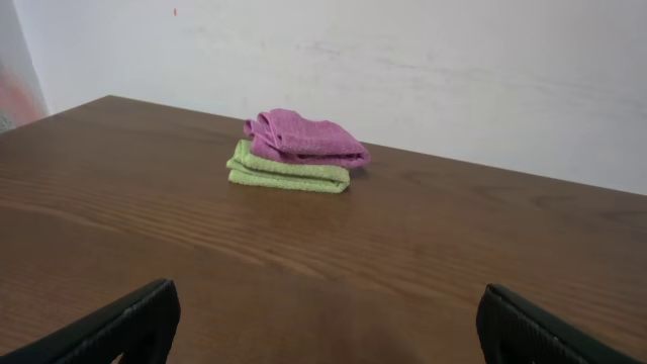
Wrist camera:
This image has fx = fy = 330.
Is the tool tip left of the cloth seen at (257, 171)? no
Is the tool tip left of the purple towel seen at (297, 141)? no
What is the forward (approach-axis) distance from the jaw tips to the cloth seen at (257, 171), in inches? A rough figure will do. 13 in
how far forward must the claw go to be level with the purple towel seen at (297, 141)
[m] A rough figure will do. 0.33 m
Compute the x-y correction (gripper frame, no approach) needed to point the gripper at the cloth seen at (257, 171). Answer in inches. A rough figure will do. 4 in to the left / 4 in down
